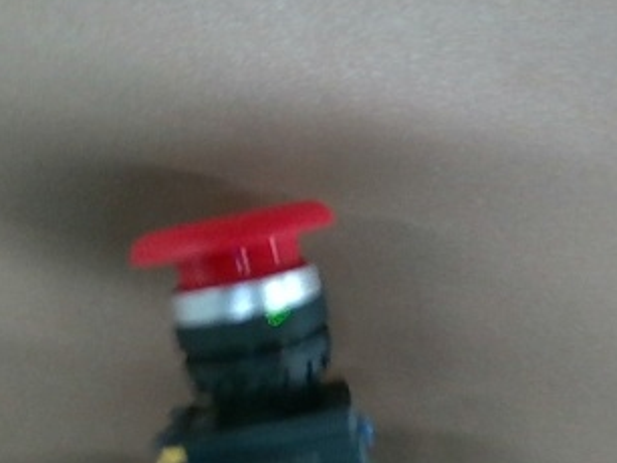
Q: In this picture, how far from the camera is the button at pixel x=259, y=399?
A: It's roughly 14.2 cm from the lens.
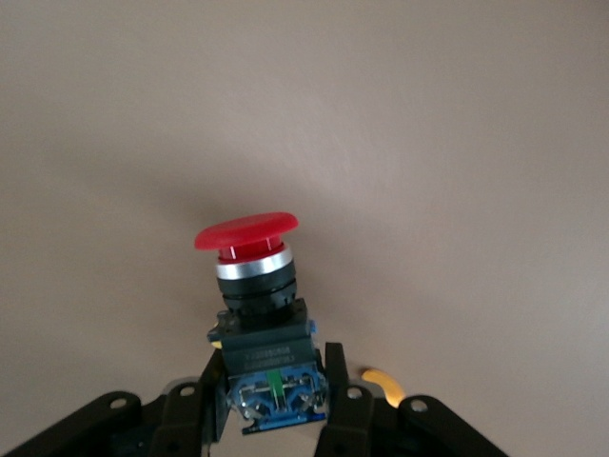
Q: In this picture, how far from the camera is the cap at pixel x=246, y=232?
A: It's roughly 13.7 cm from the lens.
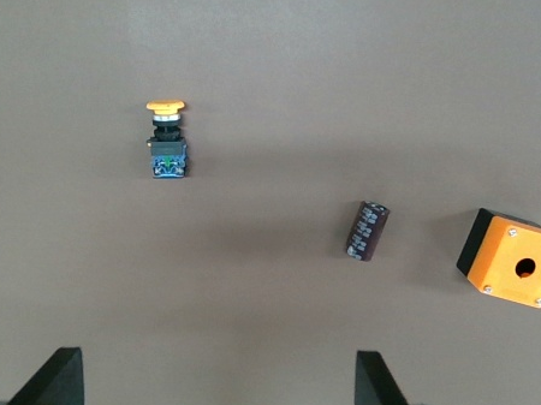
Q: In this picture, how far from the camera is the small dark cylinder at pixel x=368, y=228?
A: It's roughly 50.8 cm from the lens.
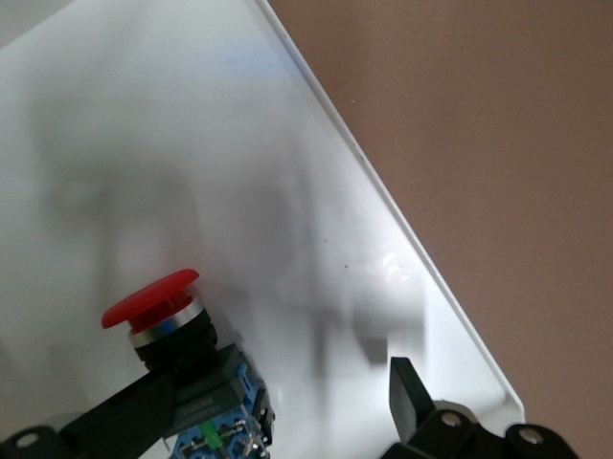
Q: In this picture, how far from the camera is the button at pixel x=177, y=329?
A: It's roughly 13.3 cm from the lens.
